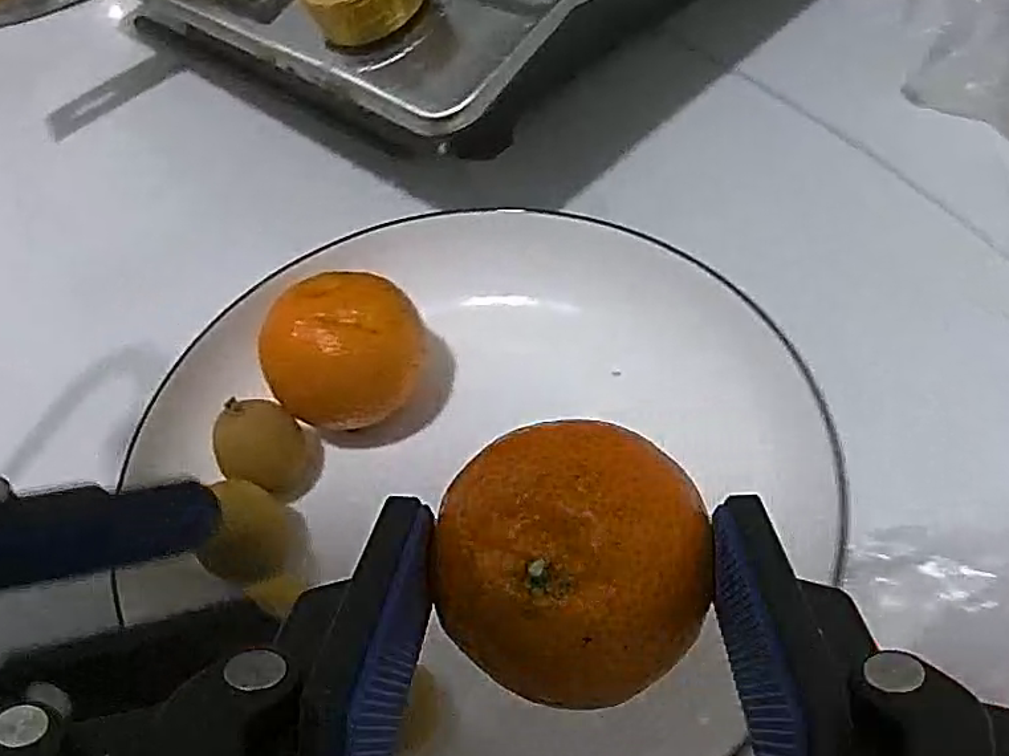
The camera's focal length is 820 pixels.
Question: How wide should I open the fingers to get around the orange located at (x=342, y=340), in mm? Number only.
Answer: 44

Question: Could you tell me how far apart the white plate located at (x=556, y=316) and the orange located at (x=342, y=340) really are, in mm? Number only.
Answer: 67

Question: For this image, determine the depth of the orange located at (x=342, y=340). Measure in mm. Number only.
Answer: 195

